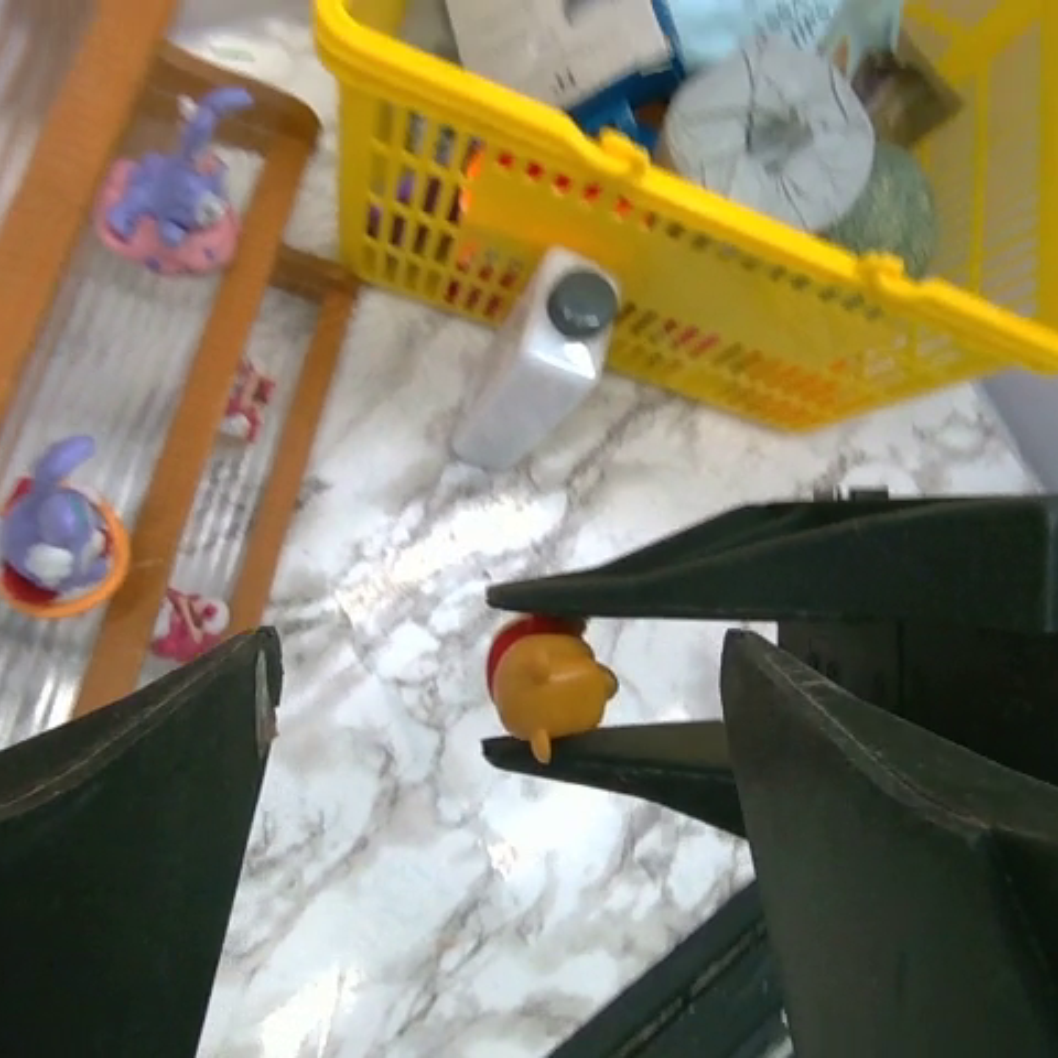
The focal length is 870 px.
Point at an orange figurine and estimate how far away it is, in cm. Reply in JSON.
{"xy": [552, 688], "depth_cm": 17.9}
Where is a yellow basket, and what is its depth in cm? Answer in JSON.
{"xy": [752, 318], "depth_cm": 52.1}
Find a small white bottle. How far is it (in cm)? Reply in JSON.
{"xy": [552, 342], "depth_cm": 44.9}
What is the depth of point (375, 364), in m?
0.589
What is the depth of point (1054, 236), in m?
0.513
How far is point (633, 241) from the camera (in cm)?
46.8
